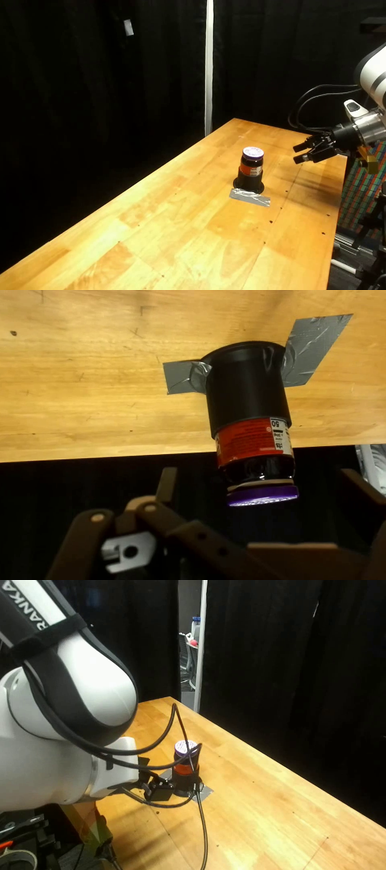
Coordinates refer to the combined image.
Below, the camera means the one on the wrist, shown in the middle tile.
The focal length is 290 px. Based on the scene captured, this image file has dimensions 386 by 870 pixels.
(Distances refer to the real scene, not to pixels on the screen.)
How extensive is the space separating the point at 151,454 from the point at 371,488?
0.51m

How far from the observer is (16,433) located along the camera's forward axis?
430mm

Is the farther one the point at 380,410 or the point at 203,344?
the point at 380,410

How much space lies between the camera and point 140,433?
0.48 metres

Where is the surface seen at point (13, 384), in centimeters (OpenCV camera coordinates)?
(-17.9, -5.0, 30.2)

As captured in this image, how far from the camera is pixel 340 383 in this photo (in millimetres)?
384

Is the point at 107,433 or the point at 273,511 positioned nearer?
the point at 107,433

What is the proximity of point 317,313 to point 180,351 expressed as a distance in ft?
0.40

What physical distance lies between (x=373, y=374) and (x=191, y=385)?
0.770ft

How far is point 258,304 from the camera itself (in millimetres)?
227

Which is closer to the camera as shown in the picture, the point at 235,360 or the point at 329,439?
the point at 235,360

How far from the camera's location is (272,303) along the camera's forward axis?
0.742 feet

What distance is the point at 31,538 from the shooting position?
24.93 inches

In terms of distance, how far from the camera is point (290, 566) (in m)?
0.09

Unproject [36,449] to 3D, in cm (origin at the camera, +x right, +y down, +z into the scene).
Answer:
(-26.4, 2.4, 50.6)

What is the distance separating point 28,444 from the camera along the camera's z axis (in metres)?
0.48

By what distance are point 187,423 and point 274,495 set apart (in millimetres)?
238
